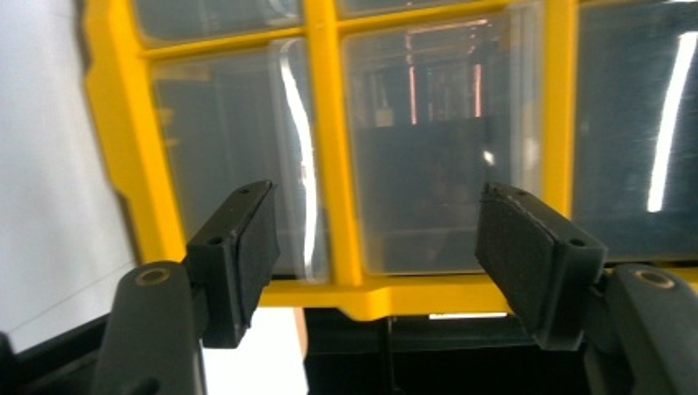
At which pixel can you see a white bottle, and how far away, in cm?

No white bottle in view, so I can't say.

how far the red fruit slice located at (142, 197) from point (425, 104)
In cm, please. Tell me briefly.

I can't spot any red fruit slice.

What distance is the yellow divider located at (330, 130) from the camera at? In cm, please. Tell me briefly.

Close to 15.8 cm.

